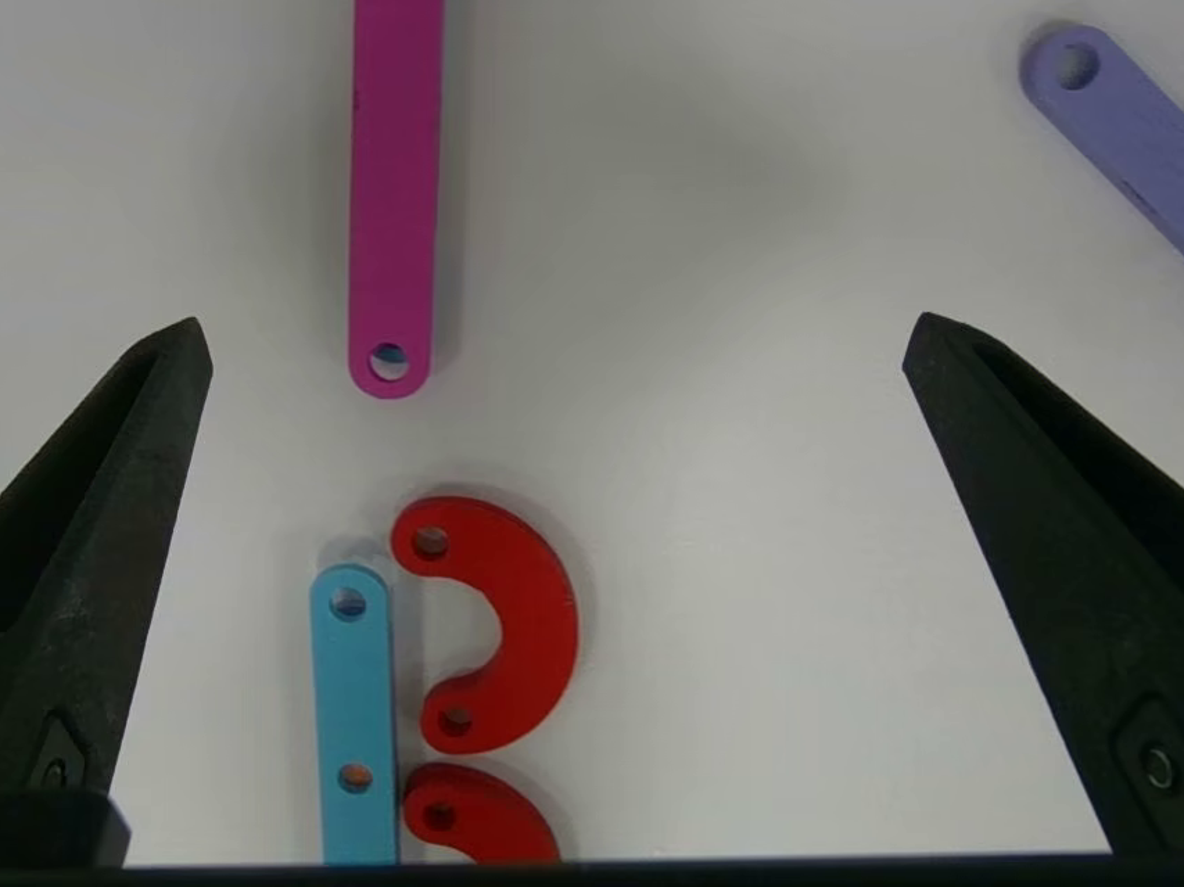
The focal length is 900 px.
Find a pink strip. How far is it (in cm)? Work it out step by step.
Location: (397, 139)
Edge pixels: (352, 142), (440, 144)
Size in pixels = √((440 − 352)² + (144 − 142)²) = 88 px
True size ≈ 2.0 cm
Distance = focal length × true size ÷ size in pixels = 900 × 2.0 ÷ 88 = 20.5 cm
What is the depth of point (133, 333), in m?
0.233
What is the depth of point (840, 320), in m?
0.219
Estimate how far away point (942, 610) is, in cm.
23.1
